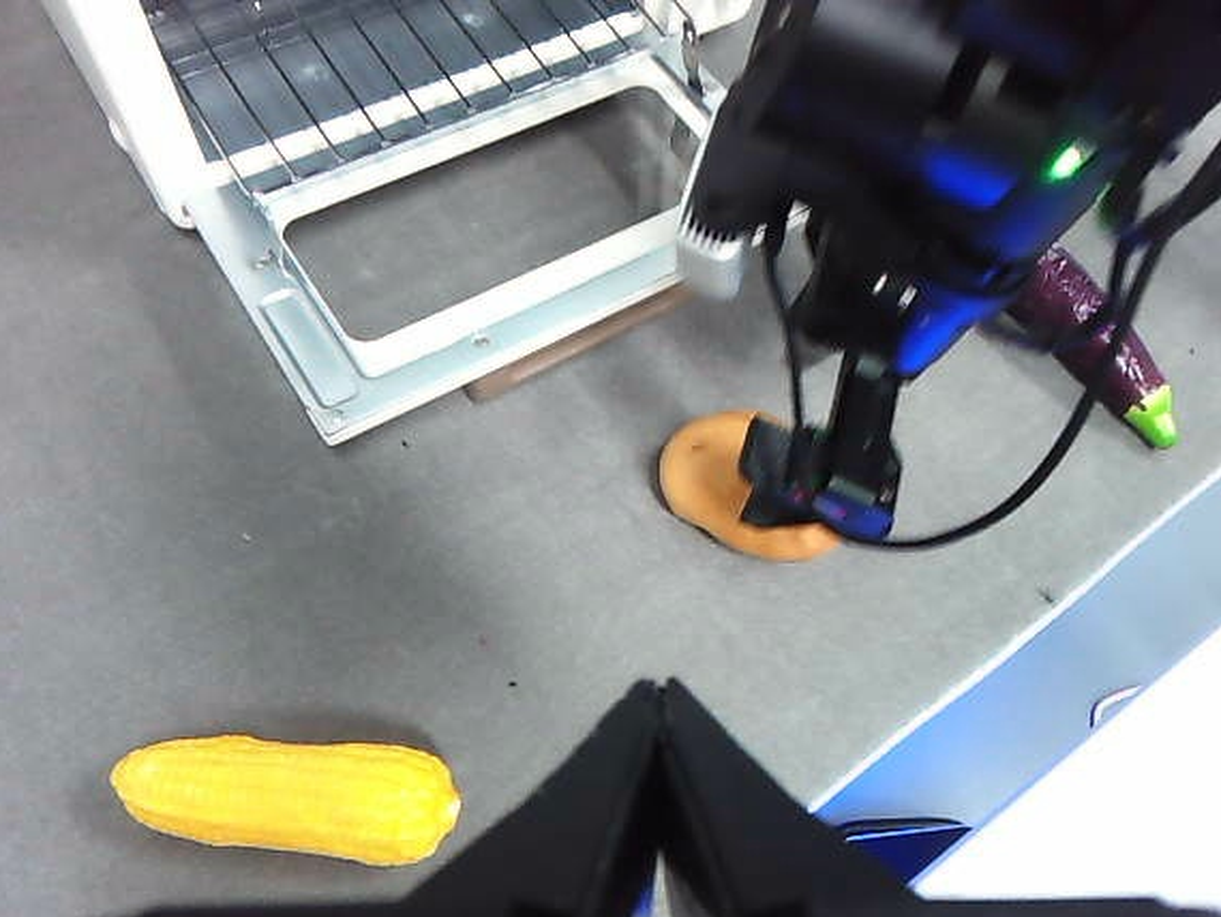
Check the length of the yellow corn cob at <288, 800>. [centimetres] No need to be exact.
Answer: 14 cm
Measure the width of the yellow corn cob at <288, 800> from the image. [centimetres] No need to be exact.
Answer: 4 cm
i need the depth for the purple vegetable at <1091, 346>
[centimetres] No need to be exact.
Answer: 54 cm
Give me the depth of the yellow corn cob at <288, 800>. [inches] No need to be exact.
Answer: 15 in
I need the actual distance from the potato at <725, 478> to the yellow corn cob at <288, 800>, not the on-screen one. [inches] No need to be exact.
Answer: 9 in
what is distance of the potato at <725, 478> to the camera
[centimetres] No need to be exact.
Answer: 47 cm
